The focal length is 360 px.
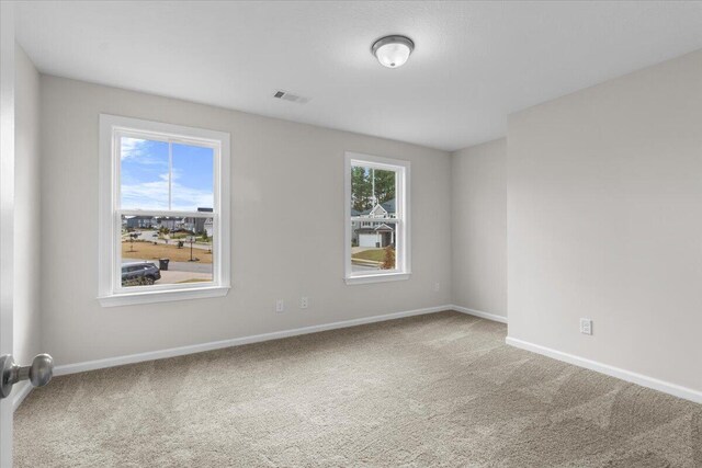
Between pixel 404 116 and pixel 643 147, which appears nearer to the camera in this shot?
pixel 643 147

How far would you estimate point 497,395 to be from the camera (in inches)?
104

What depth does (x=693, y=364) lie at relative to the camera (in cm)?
255

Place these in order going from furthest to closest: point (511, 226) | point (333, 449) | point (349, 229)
point (349, 229), point (511, 226), point (333, 449)

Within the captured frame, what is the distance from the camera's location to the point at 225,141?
3732mm

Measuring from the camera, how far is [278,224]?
13.3ft

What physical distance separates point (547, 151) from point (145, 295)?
404cm

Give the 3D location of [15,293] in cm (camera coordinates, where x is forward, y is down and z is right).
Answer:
(243, 40, -227)

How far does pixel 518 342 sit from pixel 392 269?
1930 mm

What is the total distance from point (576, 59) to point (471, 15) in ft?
3.58

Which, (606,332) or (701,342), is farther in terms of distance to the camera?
(606,332)

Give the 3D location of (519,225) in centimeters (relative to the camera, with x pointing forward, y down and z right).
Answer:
(375, -9, 176)

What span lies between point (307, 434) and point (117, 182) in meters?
2.75

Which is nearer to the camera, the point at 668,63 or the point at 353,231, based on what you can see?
the point at 668,63

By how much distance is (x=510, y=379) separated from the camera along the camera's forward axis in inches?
115

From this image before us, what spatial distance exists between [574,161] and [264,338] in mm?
3539

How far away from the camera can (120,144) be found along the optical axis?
10.8 ft

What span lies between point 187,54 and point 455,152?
4.05 m

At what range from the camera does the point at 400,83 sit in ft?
10.4

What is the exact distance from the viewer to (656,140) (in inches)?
108

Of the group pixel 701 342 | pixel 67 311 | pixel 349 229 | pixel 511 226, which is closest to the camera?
pixel 701 342

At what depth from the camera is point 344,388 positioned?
9.05ft

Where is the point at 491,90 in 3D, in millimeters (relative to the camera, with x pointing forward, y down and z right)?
(3283, -1312, 1287)
